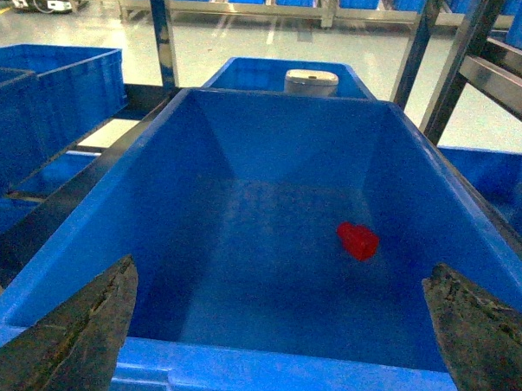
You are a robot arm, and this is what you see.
How far must the end effector move forward until its tips are level with the red block? 31.1cm or so.
Is the red block located at the right of the gripper, in this picture? (yes/no) Yes
